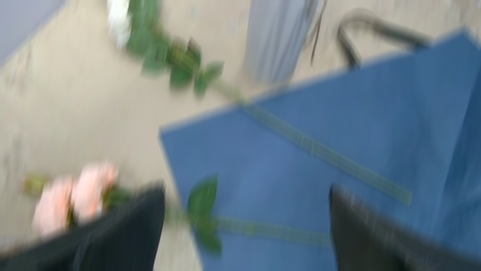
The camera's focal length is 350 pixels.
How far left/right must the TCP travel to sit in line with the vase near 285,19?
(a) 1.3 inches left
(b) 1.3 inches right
b
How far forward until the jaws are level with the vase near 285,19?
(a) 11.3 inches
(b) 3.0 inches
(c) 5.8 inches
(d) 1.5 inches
a
